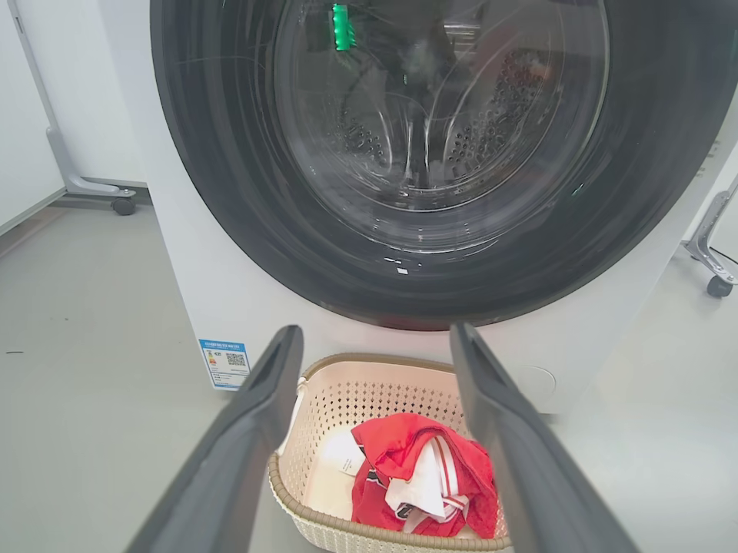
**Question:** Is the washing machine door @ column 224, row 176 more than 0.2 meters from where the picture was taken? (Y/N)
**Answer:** Y

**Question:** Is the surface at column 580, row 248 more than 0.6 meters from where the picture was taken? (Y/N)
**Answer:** N

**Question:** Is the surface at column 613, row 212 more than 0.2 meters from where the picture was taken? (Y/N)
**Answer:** Y

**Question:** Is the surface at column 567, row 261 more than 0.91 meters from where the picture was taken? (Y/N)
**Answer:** N

